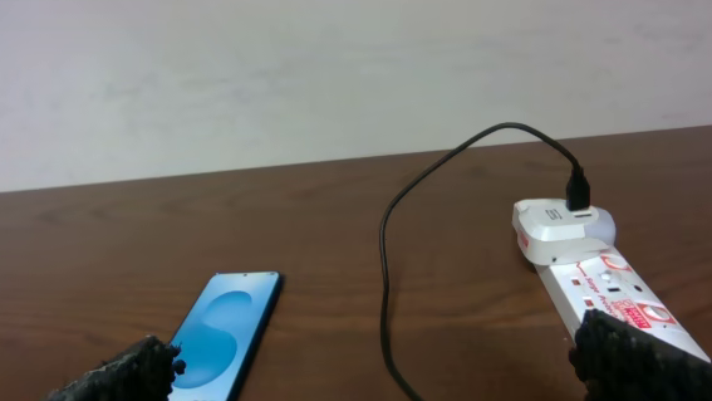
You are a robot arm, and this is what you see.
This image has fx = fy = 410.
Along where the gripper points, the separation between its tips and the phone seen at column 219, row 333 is 7.3 in.
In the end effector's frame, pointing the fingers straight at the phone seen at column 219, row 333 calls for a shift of 4.4 in left and 6.1 in down.
